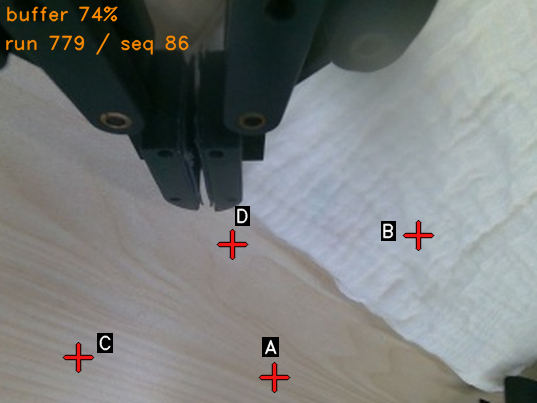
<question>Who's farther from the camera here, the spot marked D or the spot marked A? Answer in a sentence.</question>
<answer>Between the spot marked A and the spot marked D, the one that lies farther from the camera is the spot marked A.</answer>
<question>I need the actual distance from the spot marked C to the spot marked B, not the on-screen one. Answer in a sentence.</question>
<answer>The distance separating the spot marked C and the spot marked B is roughly 14.6 cm.</answer>
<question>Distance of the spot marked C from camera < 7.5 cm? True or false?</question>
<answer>False</answer>
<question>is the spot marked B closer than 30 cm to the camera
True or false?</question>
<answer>True</answer>
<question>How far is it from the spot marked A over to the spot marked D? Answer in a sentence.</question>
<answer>The direct distance between the spot marked A and the spot marked D works out to 9.1 cm.</answer>
